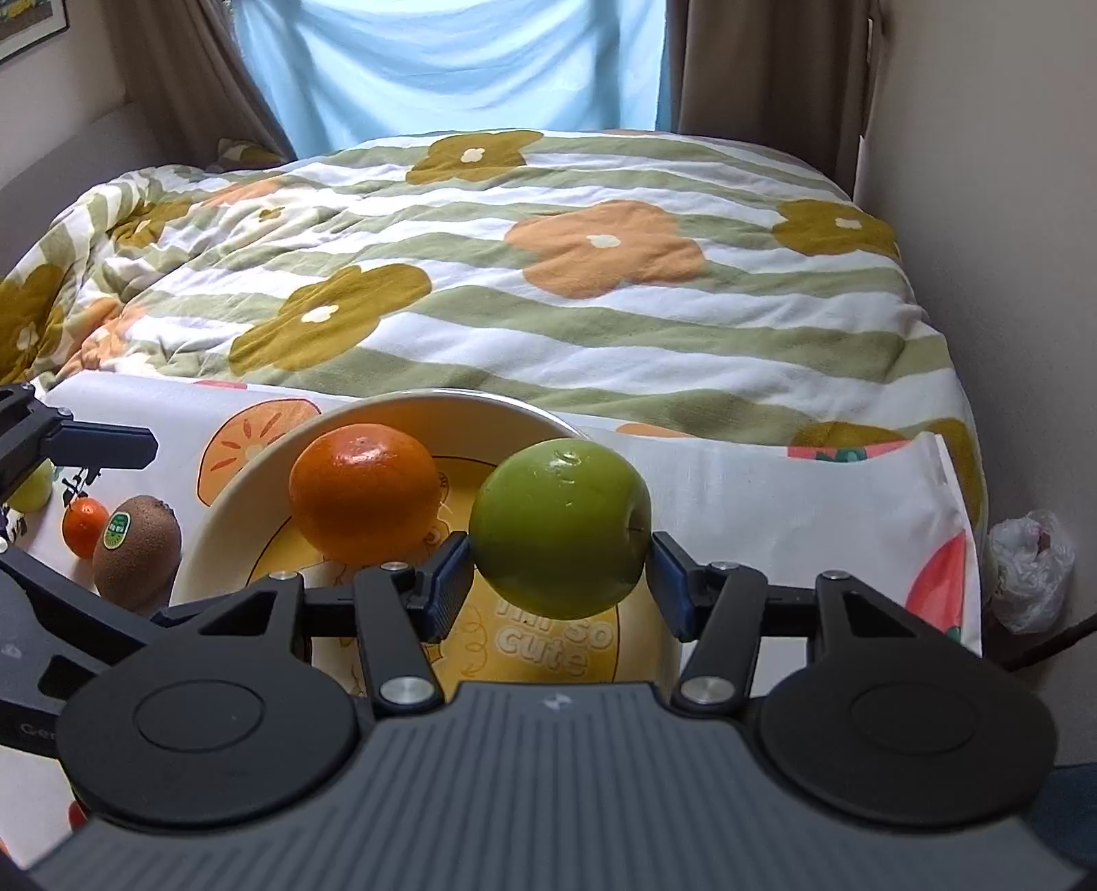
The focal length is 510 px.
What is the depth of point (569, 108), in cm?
124.6
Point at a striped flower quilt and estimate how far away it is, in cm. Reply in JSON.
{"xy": [548, 273], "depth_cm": 65.8}
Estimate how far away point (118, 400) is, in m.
0.298
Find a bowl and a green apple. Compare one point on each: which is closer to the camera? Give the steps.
Bowl: pixel (225, 507), depth ≈ 19.1 cm
Green apple: pixel (559, 526), depth ≈ 11.9 cm
Comparison: 11.9 < 19.1
Closer: green apple
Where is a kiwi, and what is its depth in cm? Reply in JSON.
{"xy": [138, 549], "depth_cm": 17.8}
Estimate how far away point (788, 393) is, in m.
0.488
